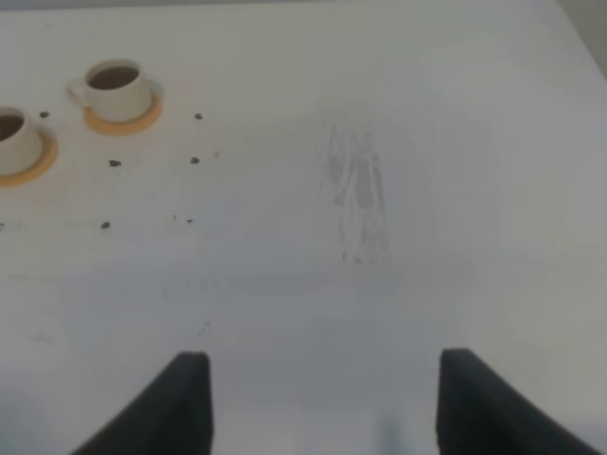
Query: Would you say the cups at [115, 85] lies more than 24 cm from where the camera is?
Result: Yes
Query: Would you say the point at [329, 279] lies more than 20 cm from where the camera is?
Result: Yes
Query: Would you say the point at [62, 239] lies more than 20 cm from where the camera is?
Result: Yes
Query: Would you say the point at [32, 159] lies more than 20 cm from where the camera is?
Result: Yes
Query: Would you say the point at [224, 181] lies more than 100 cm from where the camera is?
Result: No
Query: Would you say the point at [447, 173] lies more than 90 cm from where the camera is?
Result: No
